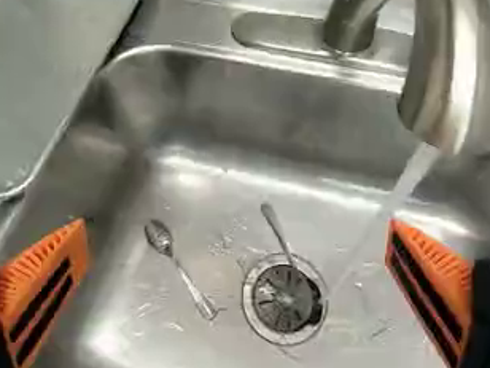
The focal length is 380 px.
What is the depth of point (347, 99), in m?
0.428
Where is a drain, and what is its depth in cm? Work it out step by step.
Location: (280, 297)
Edge pixels: (254, 330), (314, 270)
Span in the image = sqrt((314 - 254)**2 + (330 - 270)**2) = 85 px
Physical span ~ 11.1 cm
Depth = focal length * physical span / span in the image = 380 * 11.1 / 85 = 49.6 cm
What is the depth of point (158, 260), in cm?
52.9
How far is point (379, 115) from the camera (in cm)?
43.1
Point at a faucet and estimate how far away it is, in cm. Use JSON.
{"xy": [454, 101], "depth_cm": 17.8}
